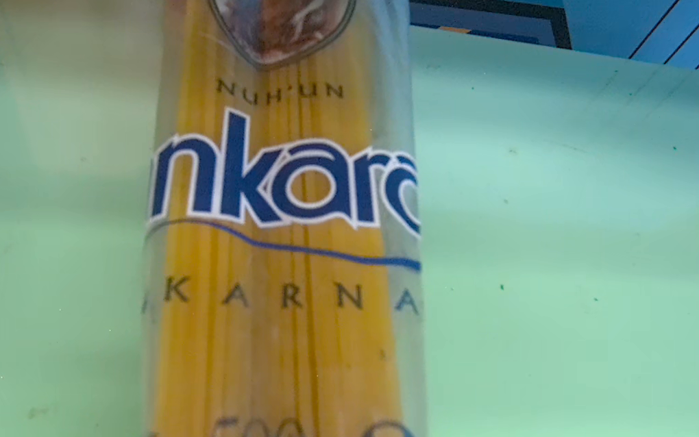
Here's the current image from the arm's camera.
Pixel column 643, row 282 is at a depth of 18.0 cm.
From the viewpoint of this photo, pixel column 503, row 344 is 15.0 cm away.
The camera's distance to pixel column 636, row 207 comes out to 20.3 cm.
The range from the camera to pixel column 550, row 194 is 19.4 cm.
In camera coordinates, pixel column 498, row 272 has a depth of 16.6 cm.
